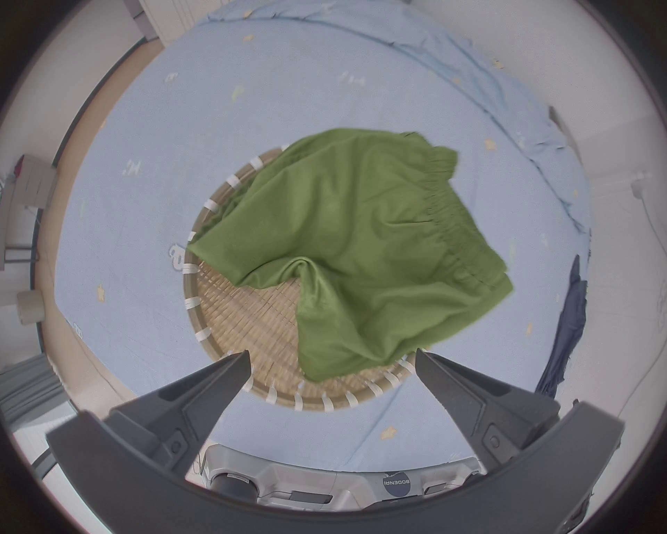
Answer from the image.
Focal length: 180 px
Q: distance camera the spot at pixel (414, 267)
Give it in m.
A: 0.18 m
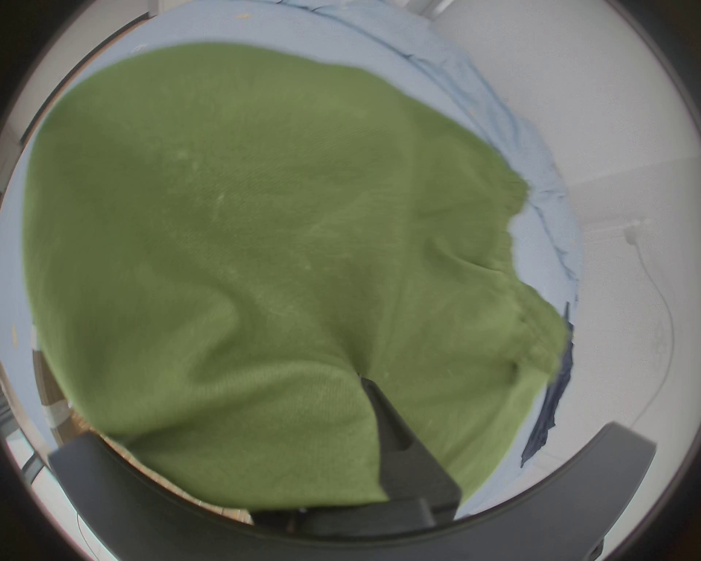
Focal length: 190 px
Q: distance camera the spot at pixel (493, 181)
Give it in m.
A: 0.28 m
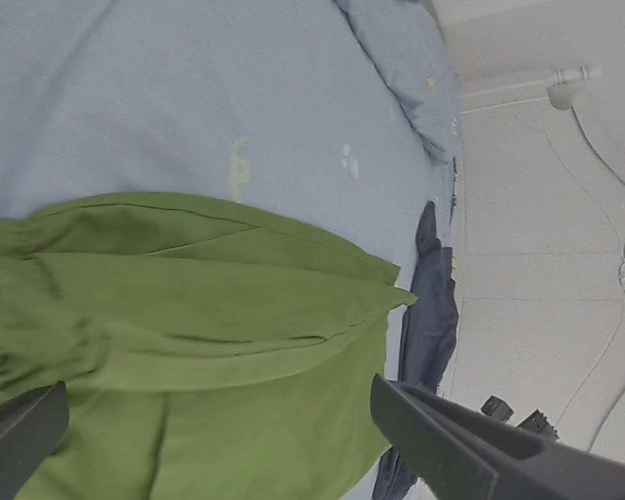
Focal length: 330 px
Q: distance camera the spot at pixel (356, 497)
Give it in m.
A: 0.49 m
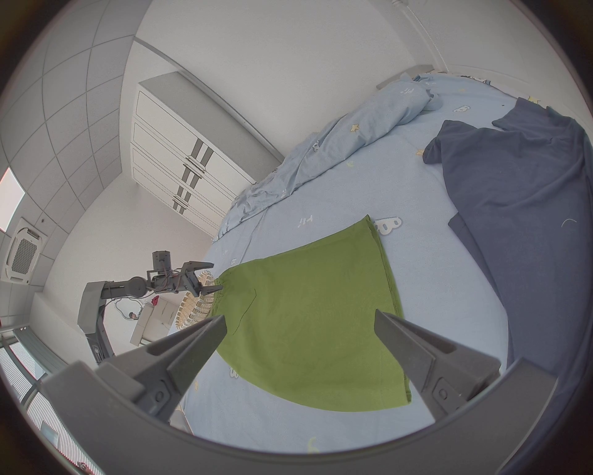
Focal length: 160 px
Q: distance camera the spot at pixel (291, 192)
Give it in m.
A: 0.64 m
